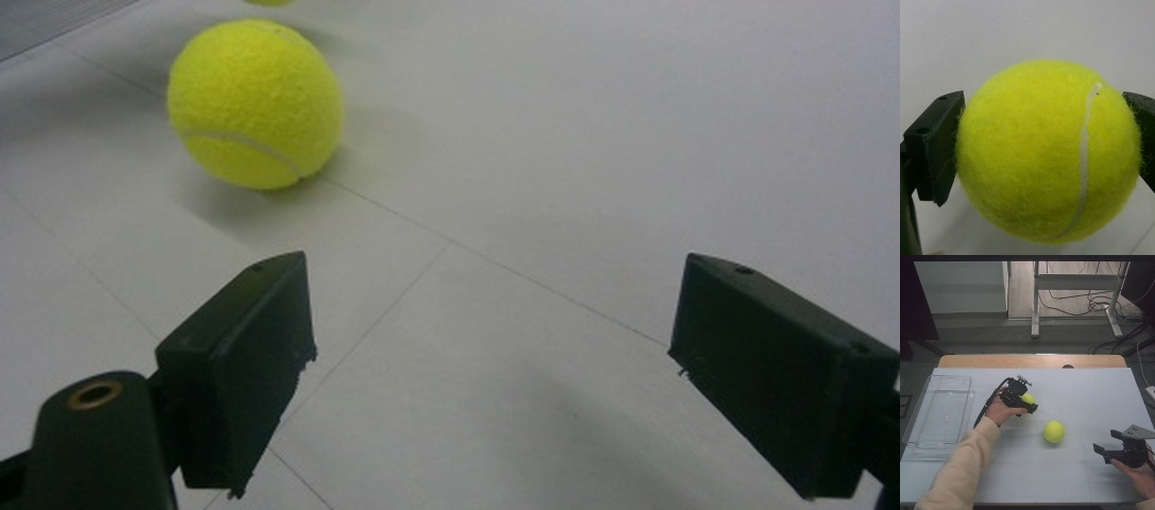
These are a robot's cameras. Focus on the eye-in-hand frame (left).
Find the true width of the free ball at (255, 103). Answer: 0.063 meters
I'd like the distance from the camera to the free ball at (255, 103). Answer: 0.163 meters
